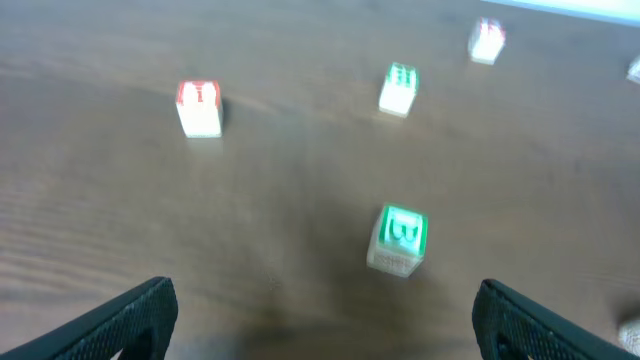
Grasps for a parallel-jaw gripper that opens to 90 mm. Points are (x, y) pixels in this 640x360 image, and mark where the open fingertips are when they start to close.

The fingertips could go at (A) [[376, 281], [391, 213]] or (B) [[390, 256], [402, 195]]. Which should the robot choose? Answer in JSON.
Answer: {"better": "A", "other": "finger_hits_object"}

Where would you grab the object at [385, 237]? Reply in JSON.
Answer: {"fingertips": [[355, 235], [429, 259]]}

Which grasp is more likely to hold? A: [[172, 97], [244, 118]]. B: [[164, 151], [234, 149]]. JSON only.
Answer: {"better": "A", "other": "misses"}

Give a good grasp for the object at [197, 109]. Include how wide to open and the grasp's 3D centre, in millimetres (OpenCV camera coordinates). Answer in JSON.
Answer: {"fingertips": [[170, 117], [235, 116]], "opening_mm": 53, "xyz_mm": [-102, -54, 277]}

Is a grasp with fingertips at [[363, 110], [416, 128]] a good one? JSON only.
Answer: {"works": false, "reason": "misses"}

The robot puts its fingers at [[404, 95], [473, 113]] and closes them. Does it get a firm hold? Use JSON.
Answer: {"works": false, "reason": "finger_hits_object"}

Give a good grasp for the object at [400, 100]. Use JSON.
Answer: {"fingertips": [[371, 90], [420, 105]]}

